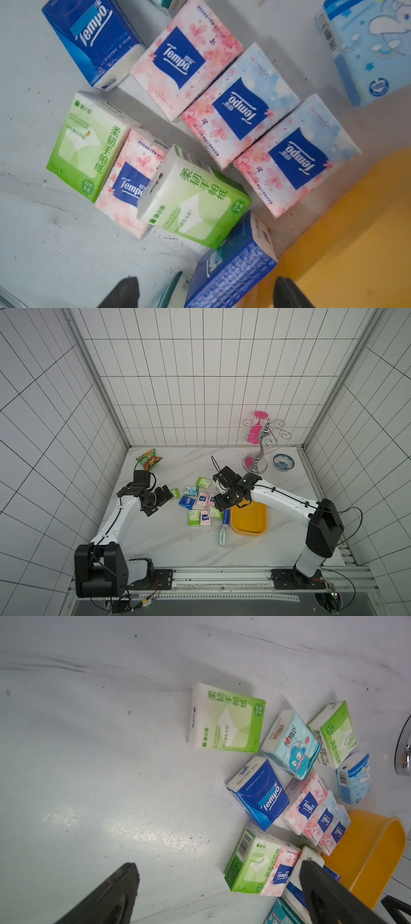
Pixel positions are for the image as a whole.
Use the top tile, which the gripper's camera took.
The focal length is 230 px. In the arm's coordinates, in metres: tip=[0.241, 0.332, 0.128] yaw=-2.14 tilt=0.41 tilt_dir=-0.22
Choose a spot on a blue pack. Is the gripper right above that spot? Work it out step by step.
Blue pack: at (229, 271)
Where the gripper would land: (224, 221)
Error right in the picture ≈ 0.005 m
Error up in the picture ≈ -0.025 m
Picture right, in the arm's axes = (cos(yaw), sin(yaw)) = (cos(-2.14), sin(-2.14)) = (-0.539, -0.842)
Picture up, in the arm's axes = (-sin(yaw), cos(yaw)) = (0.842, -0.539)
Move = error right × picture right + error up × picture up = 0.005 × (-0.539, -0.842) + (-0.025) × (0.842, -0.539) = (-0.024, 0.009) m
Target = tip + move = (0.241, 0.332) + (-0.024, 0.009) = (0.217, 0.341) m
Length of the move = √((-0.024)² + 0.009²) = 0.026 m
Lined up (within 0.02 m)? 0.026 ≥ 0.02, so no
